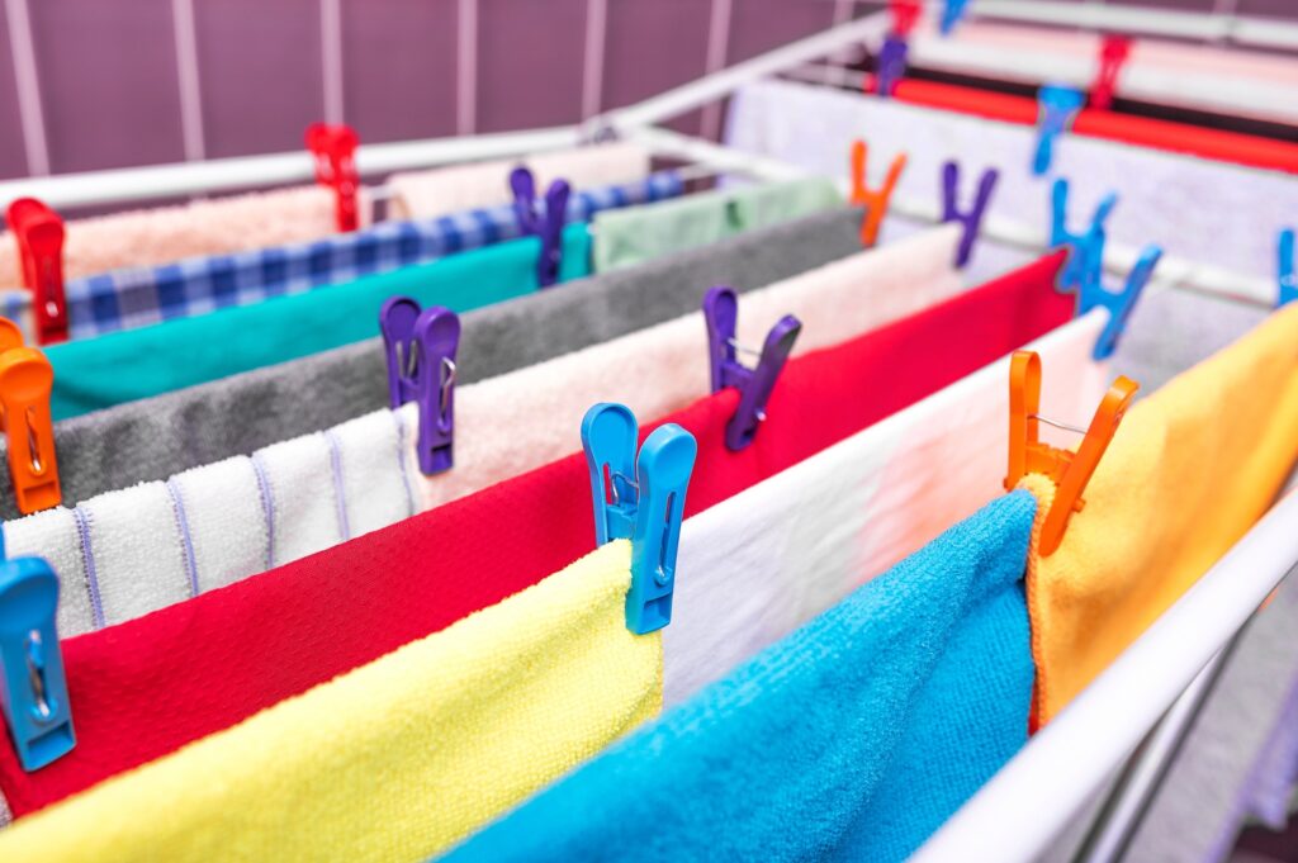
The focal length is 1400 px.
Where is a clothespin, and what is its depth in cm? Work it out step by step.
Location: (639, 503)
Edges: (624, 406), (659, 629)
Size in pixels = √((659 - 624)² + (629 - 406)²) = 226 px
Physical size ≈ 7.8 cm
Depth = focal length · physical size / size in pixels = 1400 · 7.8 / 226 = 48.3 cm
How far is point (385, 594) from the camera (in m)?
0.504
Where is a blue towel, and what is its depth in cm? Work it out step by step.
Location: (820, 725)
Edges: (451, 856), (1023, 622)
Size in pixels = √((1023 - 451)² + (856 - 622)²) = 618 px
Physical size ≈ 21.1 cm
Depth = focal length · physical size / size in pixels = 1400 · 21.1 / 618 = 47.8 cm
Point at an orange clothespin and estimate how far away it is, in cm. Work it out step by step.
Location: (1055, 456)
Edges: (1036, 354), (1057, 548)
Size in pixels = √((1057 - 1036)² + (548 - 354)²) = 195 px
Physical size ≈ 7.9 cm
Depth = focal length · physical size / size in pixels = 1400 · 7.9 / 195 = 56.7 cm
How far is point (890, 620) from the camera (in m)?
0.477
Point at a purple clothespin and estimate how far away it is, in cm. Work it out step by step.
Location: (424, 374)
Edges: (410, 298), (440, 473)
Size in pixels = √((440 - 410)² + (473 - 298)²) = 178 px
Physical size ≈ 7.5 cm
Depth = focal length · physical size / size in pixels = 1400 · 7.5 / 178 = 59.0 cm
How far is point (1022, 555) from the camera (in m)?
0.564
